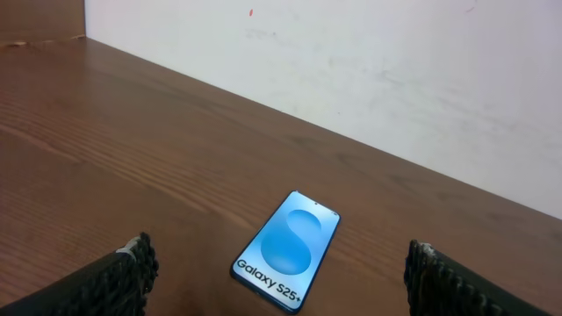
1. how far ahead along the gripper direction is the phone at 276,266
13.5 cm
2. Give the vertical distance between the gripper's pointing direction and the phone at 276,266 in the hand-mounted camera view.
down: 14.7 cm
